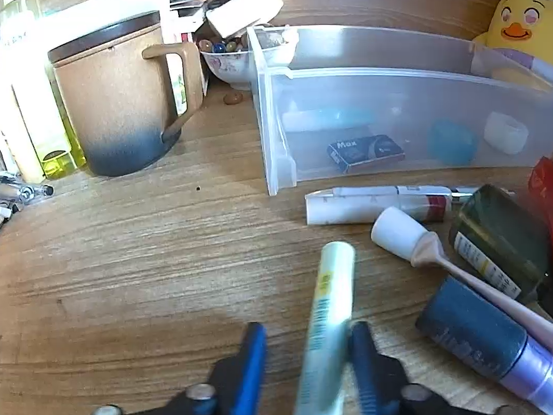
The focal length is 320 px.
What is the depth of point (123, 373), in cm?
11.7
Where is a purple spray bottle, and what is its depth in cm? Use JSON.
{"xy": [502, 348], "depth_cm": 10.1}
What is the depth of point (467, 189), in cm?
18.6
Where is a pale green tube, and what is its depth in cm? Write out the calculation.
Position in the image: (328, 311)
Edge pixels: (302, 364), (343, 370)
Apparent span = √((343 - 302)² + (370 - 364)²) = 41 px
True span ≈ 1.5 cm
Distance = focal length × true span / apparent span = 320 × 1.5 / 41 = 11.7 cm
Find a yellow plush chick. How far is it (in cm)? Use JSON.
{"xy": [538, 31], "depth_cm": 24.7}
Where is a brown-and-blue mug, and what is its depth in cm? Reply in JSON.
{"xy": [118, 109], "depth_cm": 17.1}
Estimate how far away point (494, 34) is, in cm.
31.2
